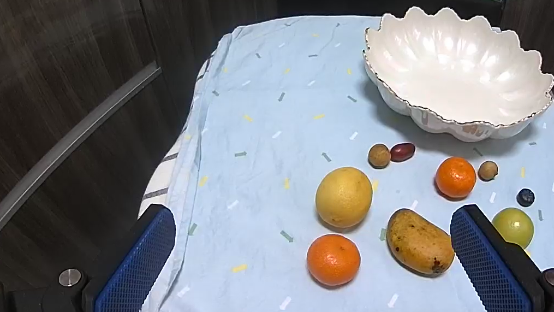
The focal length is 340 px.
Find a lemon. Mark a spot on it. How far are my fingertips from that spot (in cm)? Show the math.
Where the fingertips would meet: pixel (311, 198), depth: about 13.1 cm
Lemon: pixel (345, 189), depth: about 29.7 cm
Ahead = object depth - fingertip depth = 29.7 - 13.1 = 16.6 cm
Right of the fingertips: about 3.0 cm
Down from the fingertips: about 3.6 cm
Distance = sqrt(ahead^2 + right^2 + down^2) = sqrt(16.6^2 + 3.0^2 + 3.6^2) = 17.2 cm
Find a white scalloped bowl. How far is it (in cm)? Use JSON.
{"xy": [463, 78], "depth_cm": 49.0}
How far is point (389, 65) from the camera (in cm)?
49.1
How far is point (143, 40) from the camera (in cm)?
60.0
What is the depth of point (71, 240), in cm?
52.1
